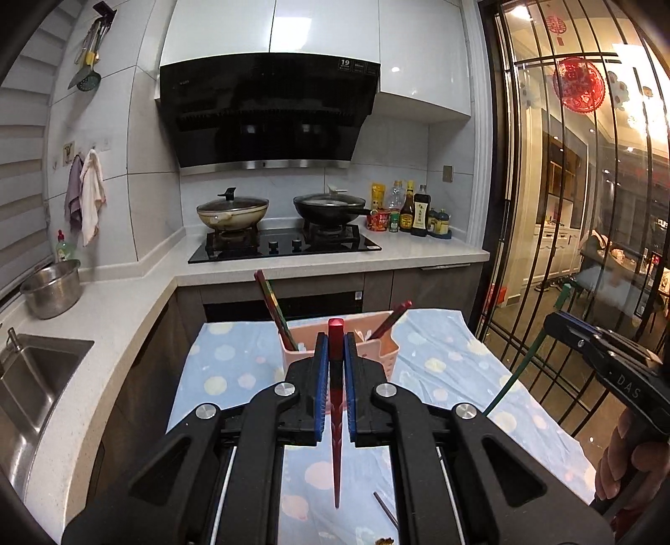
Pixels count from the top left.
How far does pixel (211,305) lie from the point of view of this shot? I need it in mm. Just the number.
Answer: 828
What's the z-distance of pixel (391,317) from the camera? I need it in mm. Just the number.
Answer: 347
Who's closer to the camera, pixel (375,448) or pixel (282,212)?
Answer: pixel (375,448)
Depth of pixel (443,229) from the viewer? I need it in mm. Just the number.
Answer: 1269
